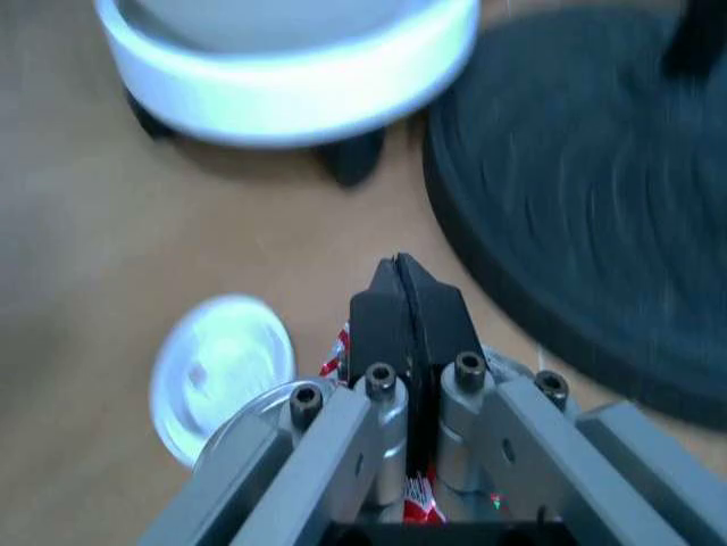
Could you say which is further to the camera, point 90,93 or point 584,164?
point 90,93

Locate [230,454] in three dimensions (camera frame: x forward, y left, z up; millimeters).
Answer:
(72, 26, -26)

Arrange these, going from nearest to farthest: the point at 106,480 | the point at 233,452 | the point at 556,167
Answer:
the point at 233,452 → the point at 106,480 → the point at 556,167

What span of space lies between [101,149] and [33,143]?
101 mm

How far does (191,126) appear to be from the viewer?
1.106ft

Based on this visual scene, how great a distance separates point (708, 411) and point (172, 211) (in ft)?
1.618

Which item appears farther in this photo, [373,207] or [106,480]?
[373,207]

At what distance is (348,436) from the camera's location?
0.232 feet

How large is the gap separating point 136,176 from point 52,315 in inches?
6.26

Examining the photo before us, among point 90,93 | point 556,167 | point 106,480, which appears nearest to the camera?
point 106,480

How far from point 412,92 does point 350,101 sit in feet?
0.197

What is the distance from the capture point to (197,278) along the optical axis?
1.187 feet

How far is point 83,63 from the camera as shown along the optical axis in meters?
0.613

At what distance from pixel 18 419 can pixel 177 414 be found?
140mm

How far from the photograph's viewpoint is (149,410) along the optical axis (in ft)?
0.961

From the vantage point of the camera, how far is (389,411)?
0.285 ft

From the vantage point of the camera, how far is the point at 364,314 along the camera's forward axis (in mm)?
109

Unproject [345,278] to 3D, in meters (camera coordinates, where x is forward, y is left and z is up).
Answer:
(0.356, 0.015, 0.000)

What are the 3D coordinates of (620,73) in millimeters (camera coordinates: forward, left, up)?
(415, -296, 175)

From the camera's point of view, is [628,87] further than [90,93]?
No

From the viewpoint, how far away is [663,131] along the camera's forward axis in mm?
351

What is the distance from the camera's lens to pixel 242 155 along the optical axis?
1.516 feet

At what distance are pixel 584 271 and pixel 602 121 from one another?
0.503ft
